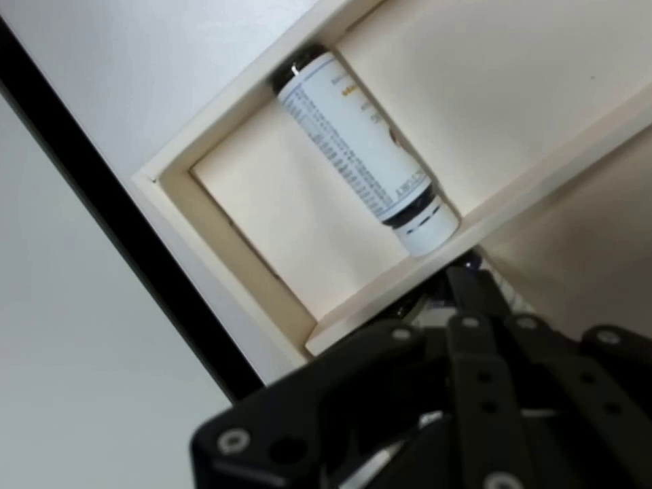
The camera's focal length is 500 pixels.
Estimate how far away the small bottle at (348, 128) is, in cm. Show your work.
Physical size ≈ 8.1 cm
Edges: (290, 58), (443, 242)
Size in the image = √((443 - 290)² + (242 - 58)²) = 239 px
Distance = focal length × physical size / size in the image = 500 × 8.1 / 239 = 16.9 cm
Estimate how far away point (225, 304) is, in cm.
21.5
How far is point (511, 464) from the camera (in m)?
0.073
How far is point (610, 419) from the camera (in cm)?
8.6
